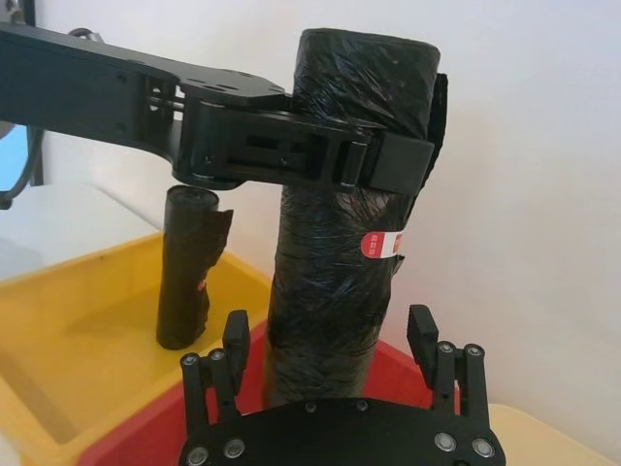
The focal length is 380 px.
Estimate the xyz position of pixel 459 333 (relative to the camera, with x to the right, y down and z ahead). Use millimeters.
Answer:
(148, 101, 383)

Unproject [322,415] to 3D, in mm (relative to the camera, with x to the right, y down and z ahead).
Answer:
(3, 53, 110)

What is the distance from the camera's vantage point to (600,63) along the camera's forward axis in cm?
27.0

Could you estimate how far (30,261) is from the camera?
0.444 m

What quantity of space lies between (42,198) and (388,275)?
0.593 metres

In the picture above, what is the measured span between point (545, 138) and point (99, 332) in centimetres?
44.3

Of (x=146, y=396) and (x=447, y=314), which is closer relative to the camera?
(x=146, y=396)

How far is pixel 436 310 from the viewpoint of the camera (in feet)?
1.288

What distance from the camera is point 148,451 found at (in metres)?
0.249

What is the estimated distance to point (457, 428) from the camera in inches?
4.16

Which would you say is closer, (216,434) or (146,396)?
(216,434)

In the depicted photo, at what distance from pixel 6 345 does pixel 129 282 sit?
117mm

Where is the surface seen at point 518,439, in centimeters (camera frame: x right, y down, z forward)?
(17.3, 17.3, 31.6)

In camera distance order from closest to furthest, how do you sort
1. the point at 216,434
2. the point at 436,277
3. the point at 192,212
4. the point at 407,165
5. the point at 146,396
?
the point at 216,434 < the point at 407,165 < the point at 146,396 < the point at 192,212 < the point at 436,277

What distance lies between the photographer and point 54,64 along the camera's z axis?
103 millimetres

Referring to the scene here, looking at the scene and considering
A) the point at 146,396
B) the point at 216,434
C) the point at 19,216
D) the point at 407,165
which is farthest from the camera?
the point at 19,216

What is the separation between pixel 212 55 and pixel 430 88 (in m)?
0.416

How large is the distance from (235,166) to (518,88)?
0.288 meters

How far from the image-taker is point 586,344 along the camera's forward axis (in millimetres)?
317

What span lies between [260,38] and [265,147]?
14.59 inches

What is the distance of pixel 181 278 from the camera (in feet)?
1.107

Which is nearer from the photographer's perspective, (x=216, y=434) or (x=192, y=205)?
(x=216, y=434)

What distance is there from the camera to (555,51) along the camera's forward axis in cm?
28.4
